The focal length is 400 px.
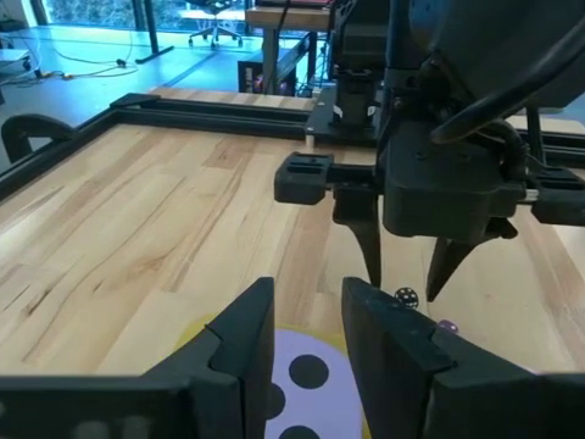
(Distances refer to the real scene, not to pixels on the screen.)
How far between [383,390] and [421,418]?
0.050ft

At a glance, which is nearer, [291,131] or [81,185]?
[81,185]

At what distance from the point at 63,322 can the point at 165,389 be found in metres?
0.305

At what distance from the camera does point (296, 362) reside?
172 mm

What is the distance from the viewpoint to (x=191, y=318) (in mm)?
295

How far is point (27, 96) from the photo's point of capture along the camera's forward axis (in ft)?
10.550

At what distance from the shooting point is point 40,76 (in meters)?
3.683

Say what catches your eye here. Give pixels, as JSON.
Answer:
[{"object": "purple die", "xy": [447, 326]}]

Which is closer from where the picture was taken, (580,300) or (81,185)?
(580,300)

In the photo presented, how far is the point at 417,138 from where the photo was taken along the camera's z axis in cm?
19.8

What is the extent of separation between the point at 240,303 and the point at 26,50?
5.274m

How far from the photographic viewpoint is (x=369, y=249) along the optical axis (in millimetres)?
269

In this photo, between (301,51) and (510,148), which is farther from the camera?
(301,51)

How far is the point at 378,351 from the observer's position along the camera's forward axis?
79 mm

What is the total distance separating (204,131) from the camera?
59.1cm

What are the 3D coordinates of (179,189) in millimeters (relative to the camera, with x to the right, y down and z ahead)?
(-130, -34, 449)

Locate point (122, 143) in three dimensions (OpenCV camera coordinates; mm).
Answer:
(-240, -107, 547)

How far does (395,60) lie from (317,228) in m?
0.205
